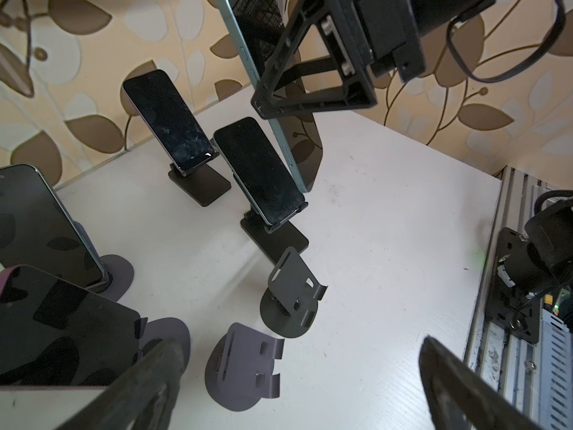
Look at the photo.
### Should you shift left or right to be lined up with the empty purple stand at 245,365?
left

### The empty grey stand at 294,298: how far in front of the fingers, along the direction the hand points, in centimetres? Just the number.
16.0

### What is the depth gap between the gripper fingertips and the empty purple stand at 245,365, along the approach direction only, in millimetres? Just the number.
98

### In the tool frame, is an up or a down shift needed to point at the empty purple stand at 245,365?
down

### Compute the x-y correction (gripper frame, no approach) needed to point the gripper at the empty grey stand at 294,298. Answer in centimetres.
left 0.7, down 13.2

